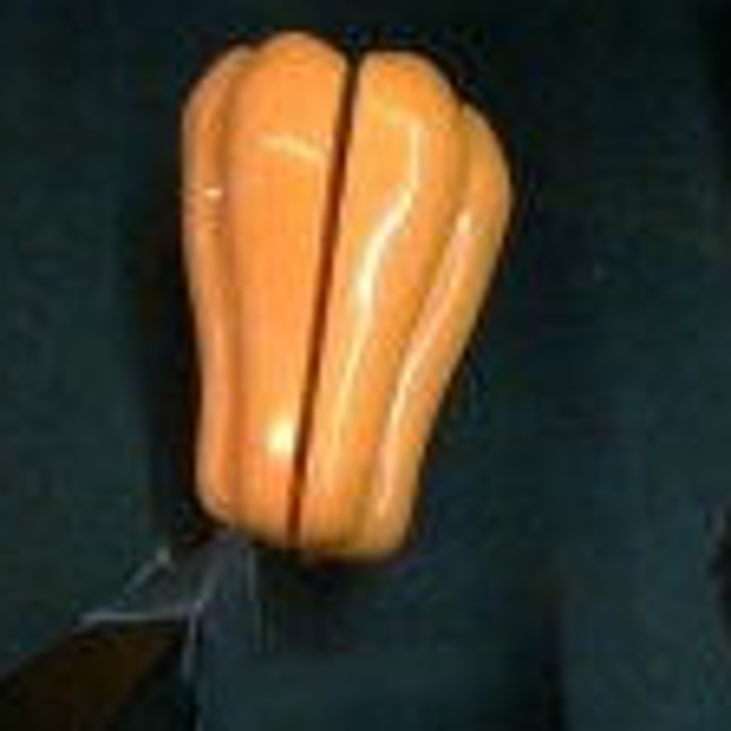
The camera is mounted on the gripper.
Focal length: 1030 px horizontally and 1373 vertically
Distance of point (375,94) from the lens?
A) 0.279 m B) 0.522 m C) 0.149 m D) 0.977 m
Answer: C
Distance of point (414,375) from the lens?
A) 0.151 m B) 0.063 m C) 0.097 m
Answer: A
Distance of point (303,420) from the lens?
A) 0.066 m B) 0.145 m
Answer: B
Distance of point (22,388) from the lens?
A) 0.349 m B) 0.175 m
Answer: B
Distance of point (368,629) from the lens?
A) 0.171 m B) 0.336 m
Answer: A
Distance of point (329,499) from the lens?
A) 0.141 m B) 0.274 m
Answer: A
